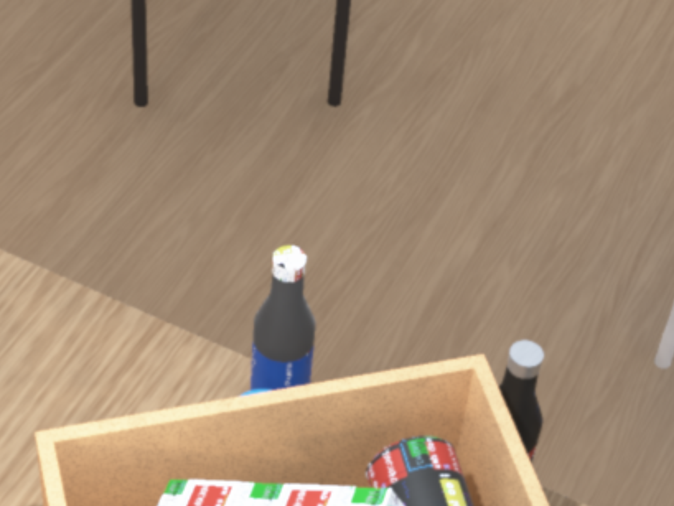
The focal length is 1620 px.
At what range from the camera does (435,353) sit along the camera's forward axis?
2786 mm

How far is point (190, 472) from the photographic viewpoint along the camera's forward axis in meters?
1.432

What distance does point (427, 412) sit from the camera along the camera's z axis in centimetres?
146.6

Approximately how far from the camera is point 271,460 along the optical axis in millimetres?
1453

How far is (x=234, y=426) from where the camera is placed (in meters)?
1.400

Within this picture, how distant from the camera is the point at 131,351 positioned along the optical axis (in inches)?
67.01
